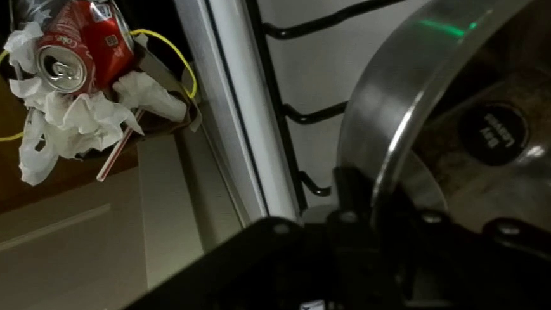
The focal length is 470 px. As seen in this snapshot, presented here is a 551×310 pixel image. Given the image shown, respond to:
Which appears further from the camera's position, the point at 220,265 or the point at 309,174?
the point at 309,174

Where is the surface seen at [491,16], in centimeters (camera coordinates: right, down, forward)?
(6.0, -3.9, 13.0)

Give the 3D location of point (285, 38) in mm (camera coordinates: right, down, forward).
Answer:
(6, -68, 271)

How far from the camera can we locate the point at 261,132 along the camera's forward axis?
32.2cm

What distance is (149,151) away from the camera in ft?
3.416

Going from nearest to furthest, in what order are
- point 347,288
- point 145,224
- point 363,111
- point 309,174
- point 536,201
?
point 347,288 → point 363,111 → point 536,201 → point 309,174 → point 145,224

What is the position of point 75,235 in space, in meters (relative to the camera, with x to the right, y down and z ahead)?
(-0.460, 0.185, 1.074)

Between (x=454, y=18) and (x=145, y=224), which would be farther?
(x=145, y=224)

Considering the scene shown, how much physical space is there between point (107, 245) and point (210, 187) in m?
0.311

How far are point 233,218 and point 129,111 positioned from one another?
0.302 metres

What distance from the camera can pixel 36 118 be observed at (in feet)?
1.666

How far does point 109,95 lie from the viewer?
554 millimetres

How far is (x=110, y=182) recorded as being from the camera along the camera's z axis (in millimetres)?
1253

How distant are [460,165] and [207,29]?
7.18 inches

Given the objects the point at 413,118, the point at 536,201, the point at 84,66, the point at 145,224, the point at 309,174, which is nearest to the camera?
the point at 413,118

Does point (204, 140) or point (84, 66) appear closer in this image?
point (84, 66)

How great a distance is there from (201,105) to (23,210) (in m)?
0.860

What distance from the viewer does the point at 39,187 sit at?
49.57 inches

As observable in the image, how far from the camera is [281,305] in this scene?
0.123m

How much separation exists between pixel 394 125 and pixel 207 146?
888 millimetres

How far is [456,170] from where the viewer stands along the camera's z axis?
0.225m

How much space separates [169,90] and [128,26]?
89mm

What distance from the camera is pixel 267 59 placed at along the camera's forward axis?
29.8cm
